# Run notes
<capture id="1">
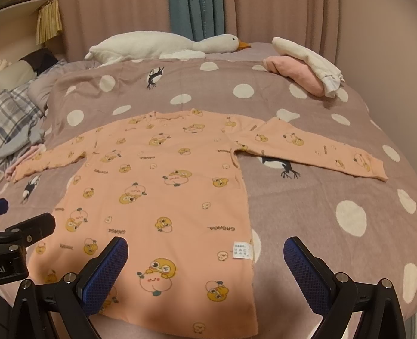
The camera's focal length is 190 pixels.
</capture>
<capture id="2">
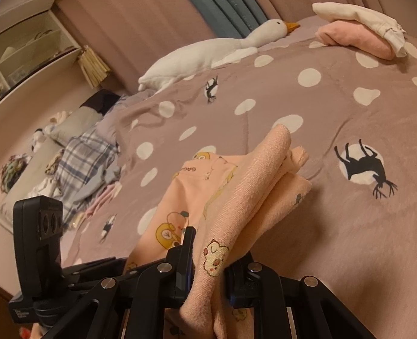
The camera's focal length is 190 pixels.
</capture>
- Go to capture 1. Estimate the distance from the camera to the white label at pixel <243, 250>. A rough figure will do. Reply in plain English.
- Approximately 21 cm.
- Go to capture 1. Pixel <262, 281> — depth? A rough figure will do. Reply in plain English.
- That's 18 cm.
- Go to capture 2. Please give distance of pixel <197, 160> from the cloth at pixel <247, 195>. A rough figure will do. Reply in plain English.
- Roughly 18 cm.
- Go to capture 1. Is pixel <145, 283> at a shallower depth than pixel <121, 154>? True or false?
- True
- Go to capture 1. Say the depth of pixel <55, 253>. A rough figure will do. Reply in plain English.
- Its depth is about 20 cm.
